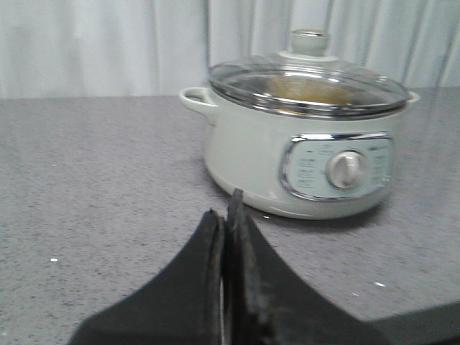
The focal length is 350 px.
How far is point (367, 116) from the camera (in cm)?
34.3
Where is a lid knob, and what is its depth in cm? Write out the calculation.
Location: (307, 42)
Endpoints: (291, 40), (328, 44)
Apparent size = √((328 - 291)² + (44 - 40)²) = 37 px
Physical size ≈ 4.2 cm
Depth = focal length × physical size / apparent size = 350 × 4.2 / 37 = 39.7 cm
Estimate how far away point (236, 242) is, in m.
0.107
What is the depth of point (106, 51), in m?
0.746
